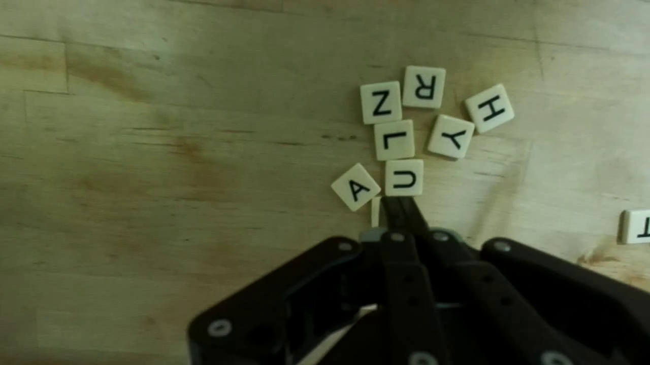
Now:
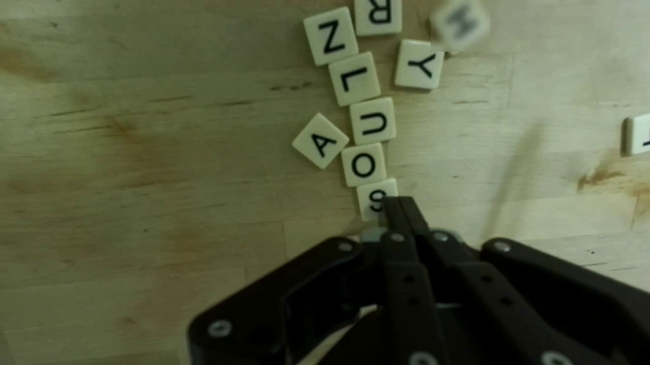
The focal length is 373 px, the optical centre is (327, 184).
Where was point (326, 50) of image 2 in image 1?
[374, 113]
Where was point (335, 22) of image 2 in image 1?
[386, 92]
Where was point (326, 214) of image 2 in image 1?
hidden
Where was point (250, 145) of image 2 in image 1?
[294, 181]
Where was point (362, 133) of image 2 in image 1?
[393, 186]
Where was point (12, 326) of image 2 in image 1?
[46, 308]
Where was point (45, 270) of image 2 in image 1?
[90, 261]
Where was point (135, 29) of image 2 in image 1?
[221, 71]
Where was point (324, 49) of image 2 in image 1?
[373, 112]
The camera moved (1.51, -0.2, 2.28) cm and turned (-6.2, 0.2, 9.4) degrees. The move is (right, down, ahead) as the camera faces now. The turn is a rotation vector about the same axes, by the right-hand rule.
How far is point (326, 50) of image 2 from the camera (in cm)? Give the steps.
In image 1: (374, 113)
Lens distortion: small
Without the rotation = (374, 113) rotated by (6.2, -0.2, -9.4) degrees = (358, 63)
Shift in x = 358 − 326 = 32 px
Pixels from centre = 358 − 327 = 31 px
Depth = (focal length × move right − pixels from centre × move ahead) ÷ shift = (373 × 1.51 − 31 × 2.28) ÷ 32 = (563.23 − 70.68) ÷ 32 = 492.55 ÷ 32 = 15.4 cm
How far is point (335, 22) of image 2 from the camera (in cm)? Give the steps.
In image 1: (386, 92)
Lens distortion: small
Without the rotation = (386, 92) rotated by (6.2, -0.2, -9.4) degrees = (367, 39)
Shift in x = 367 − 335 = 32 px
Pixels from centre = 367 − 327 = 40 px
Depth = (focal length × move right − pixels from centre × move ahead) ÷ shift = (373 × 1.51 − 40 × 2.28) ÷ 32 = (563.23 − 91.2) ÷ 32 = 472.03 ÷ 32 = 14.8 cm
